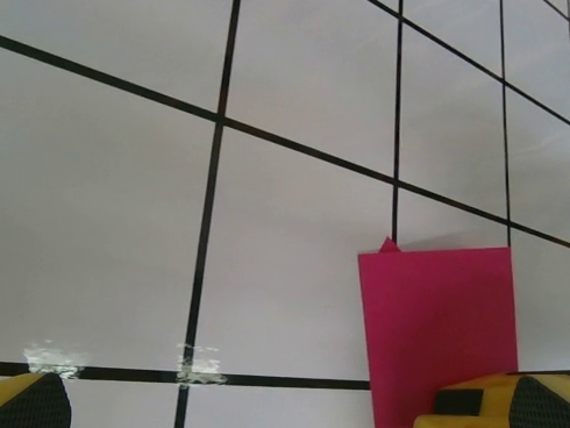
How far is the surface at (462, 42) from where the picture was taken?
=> 11.6 inches.
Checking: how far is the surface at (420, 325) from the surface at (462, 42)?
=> 7.2 inches.
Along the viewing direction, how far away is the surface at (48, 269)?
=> 5.6 inches.
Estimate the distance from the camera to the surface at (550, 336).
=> 11.5 inches.
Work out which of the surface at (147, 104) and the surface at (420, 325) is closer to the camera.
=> The surface at (147, 104).
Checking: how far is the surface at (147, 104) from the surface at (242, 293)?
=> 3.1 inches.
